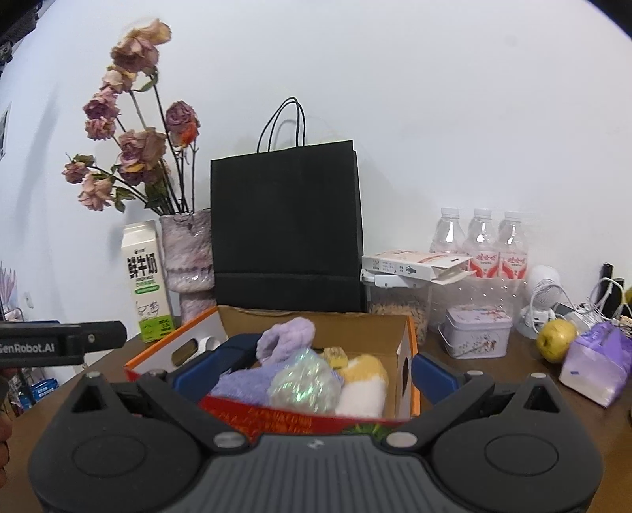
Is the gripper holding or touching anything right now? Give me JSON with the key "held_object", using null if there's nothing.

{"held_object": null}

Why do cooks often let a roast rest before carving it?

Resting lets the juices settle back through the meat so less runs out when it is cut.

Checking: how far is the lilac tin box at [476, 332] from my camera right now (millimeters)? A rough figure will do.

385 millimeters

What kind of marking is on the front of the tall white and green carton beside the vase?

Large black printed characters

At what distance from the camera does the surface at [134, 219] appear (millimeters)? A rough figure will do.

635 millimeters

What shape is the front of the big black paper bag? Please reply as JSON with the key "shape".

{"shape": "rectangle"}

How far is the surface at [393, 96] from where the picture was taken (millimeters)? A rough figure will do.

436 millimeters

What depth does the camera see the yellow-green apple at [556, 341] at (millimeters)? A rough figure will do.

316 millimeters

